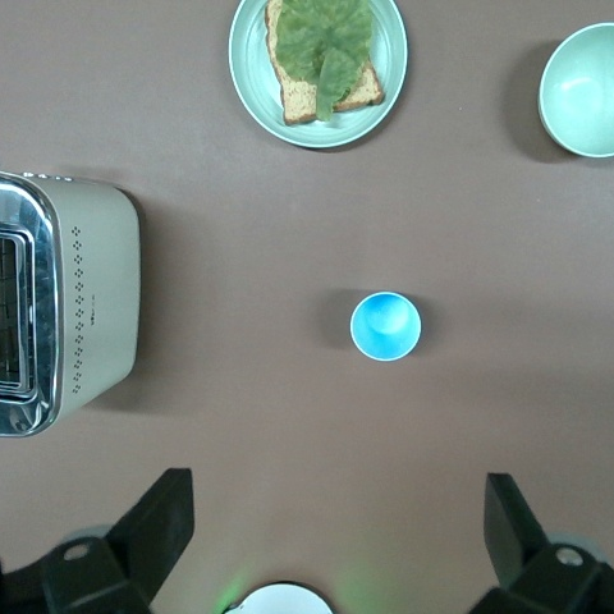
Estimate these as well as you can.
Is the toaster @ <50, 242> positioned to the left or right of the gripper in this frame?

Left

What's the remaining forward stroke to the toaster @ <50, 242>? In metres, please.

0.286 metres

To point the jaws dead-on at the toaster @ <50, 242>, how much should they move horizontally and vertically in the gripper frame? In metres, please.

0.278 metres to the left; 0.100 metres up

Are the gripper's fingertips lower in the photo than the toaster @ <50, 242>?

Yes

